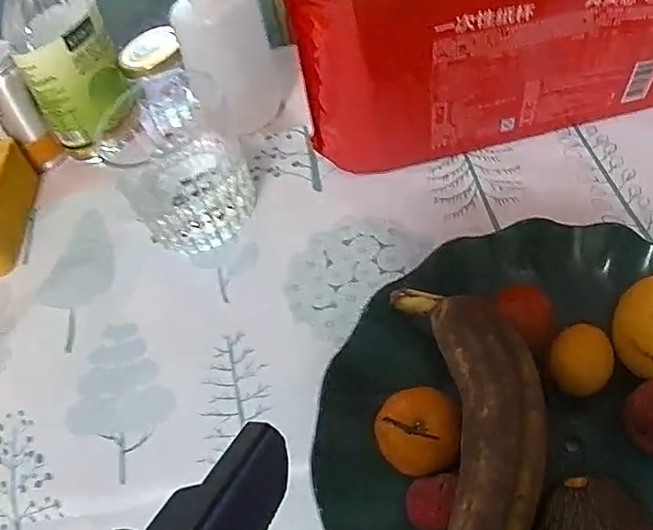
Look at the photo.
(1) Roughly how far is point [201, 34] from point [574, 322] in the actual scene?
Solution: roughly 11.4 in
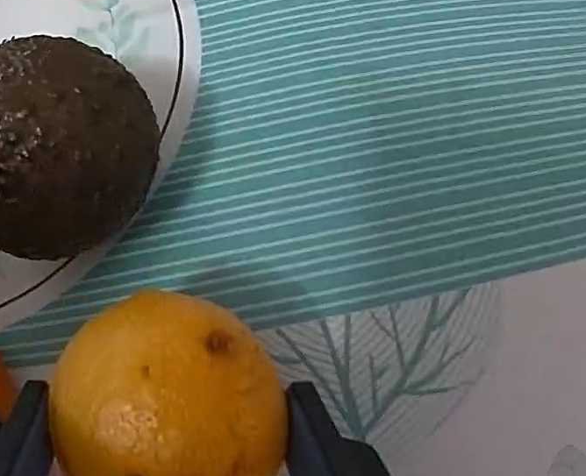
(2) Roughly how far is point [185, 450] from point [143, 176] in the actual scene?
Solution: roughly 2.7 in
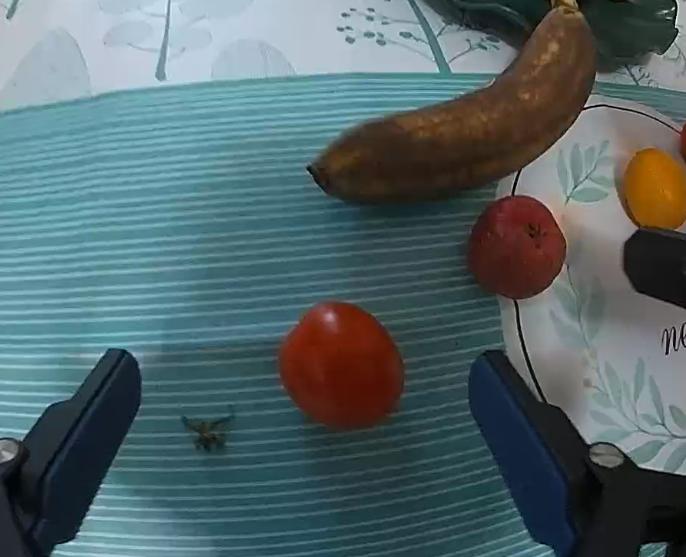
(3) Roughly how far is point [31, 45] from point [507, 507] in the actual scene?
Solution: roughly 11.4 in
